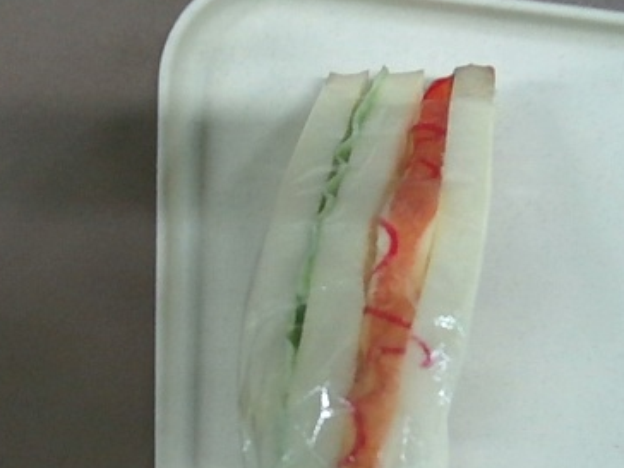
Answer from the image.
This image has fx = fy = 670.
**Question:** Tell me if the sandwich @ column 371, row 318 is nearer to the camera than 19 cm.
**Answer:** yep

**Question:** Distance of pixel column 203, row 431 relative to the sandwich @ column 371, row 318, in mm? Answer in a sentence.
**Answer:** The distance of the sandwich @ column 371, row 318 from pixel column 203, row 431 is about 130 mm.

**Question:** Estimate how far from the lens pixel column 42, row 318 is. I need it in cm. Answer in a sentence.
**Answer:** Pixel column 42, row 318 lies at roughly 24.0 cm from the camera.

